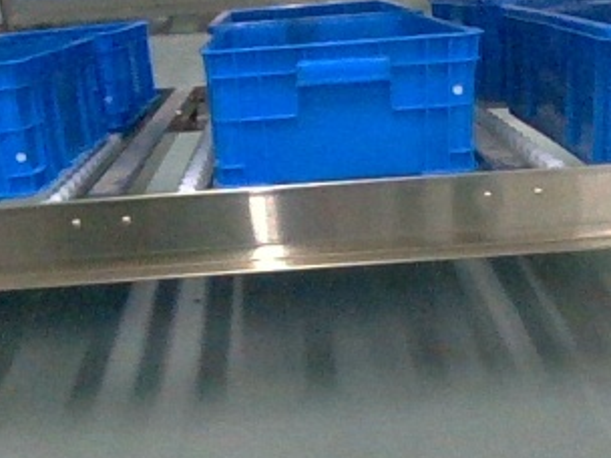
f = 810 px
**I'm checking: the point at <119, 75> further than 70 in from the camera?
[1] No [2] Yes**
1

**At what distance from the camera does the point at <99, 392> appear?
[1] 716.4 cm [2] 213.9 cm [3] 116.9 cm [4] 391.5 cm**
3

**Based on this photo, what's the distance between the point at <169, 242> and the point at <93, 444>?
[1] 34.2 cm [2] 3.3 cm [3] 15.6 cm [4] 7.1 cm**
1

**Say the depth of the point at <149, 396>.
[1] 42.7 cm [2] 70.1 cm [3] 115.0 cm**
3

